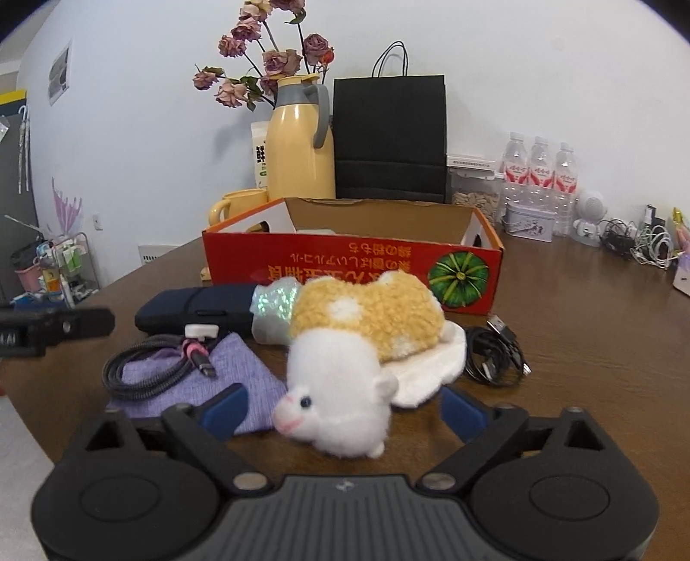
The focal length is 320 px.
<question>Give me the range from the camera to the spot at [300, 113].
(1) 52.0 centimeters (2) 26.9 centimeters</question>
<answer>1</answer>
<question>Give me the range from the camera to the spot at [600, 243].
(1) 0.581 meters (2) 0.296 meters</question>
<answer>1</answer>
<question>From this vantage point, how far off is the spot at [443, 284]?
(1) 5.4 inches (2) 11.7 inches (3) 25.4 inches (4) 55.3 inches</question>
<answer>2</answer>
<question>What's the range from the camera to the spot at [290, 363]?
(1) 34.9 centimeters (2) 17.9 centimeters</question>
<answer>2</answer>
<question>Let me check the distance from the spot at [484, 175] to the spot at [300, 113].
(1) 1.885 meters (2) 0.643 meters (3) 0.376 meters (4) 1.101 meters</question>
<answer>3</answer>
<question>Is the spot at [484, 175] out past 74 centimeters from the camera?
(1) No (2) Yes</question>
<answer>1</answer>
